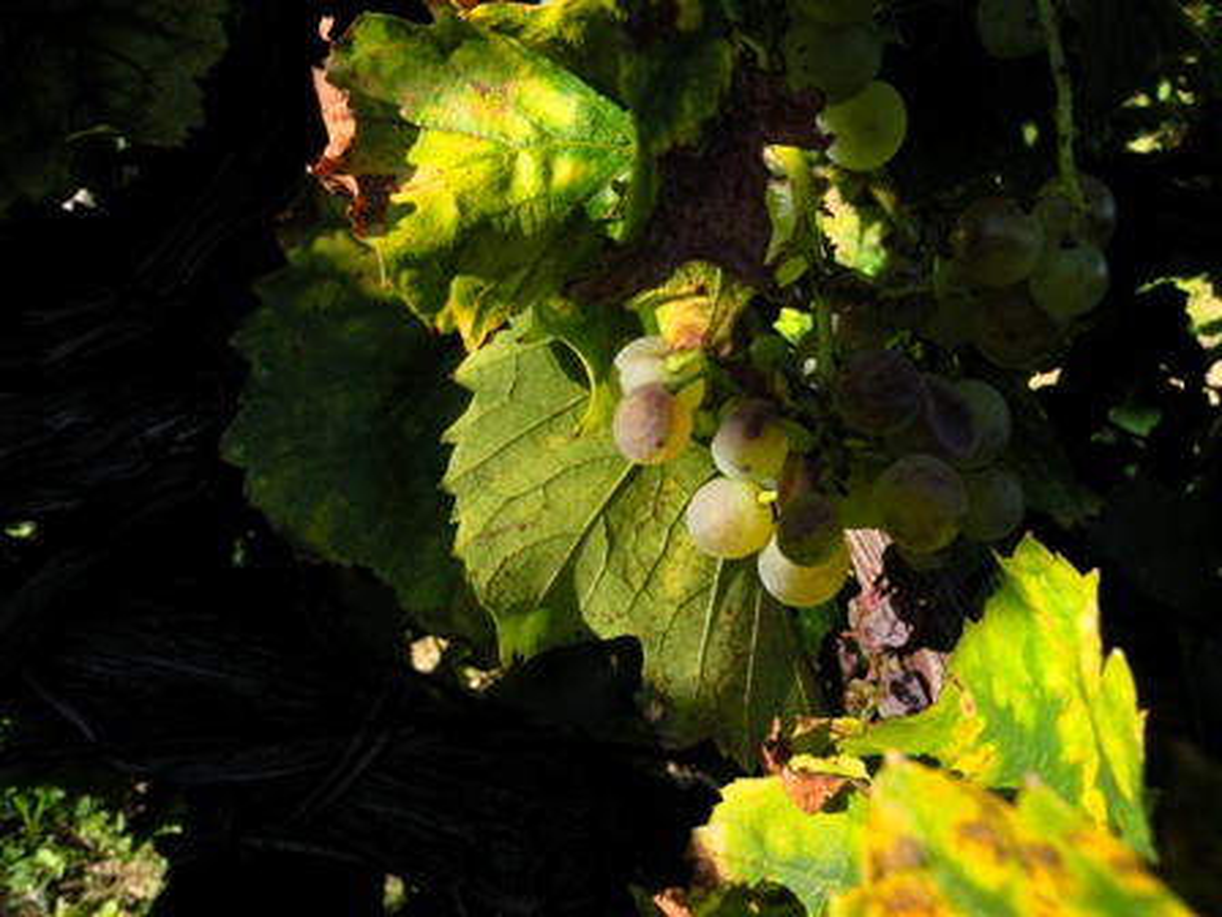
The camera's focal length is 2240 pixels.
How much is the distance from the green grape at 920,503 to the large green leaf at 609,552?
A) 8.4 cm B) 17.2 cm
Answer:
A
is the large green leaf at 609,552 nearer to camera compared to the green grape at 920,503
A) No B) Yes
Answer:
A
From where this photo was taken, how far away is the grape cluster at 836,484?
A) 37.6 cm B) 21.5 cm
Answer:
A
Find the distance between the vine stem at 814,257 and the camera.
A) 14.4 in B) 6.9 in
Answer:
A
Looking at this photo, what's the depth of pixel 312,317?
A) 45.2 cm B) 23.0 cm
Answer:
A
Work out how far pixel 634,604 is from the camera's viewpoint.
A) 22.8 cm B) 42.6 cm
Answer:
B
